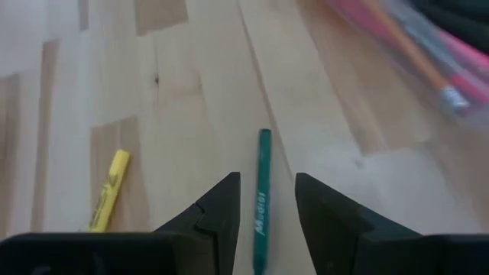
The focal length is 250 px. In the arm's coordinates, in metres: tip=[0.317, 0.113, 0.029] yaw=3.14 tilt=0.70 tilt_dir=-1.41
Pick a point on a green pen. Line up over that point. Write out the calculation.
Green pen: at (261, 200)
Spot straight below the gripper: (273, 193)
Error right in the image ≈ -0.007 m
Error up in the image ≈ -0.004 m
Image right, in the arm's axes = (cos(yaw), sin(yaw)) = (cos(3.14), sin(3.14)) = (-1.000, 0.002)
Image up, in the arm's axes = (-sin(yaw), cos(yaw)) = (-0.002, -1.000)
Move = error right · image right + error up · image up = -0.007 · (-1.000, 0.002) + (-0.004) · (-0.002, -1.000) = (0.007, 0.004) m
Target = tip + move = (0.317, 0.113) + (0.007, 0.004) = (0.324, 0.117) m
Length of the move = √(0.007² + 0.004²) = 0.008 m
Lined up before moving (within 0.02 m)? 0.008 < 0.02, so yes
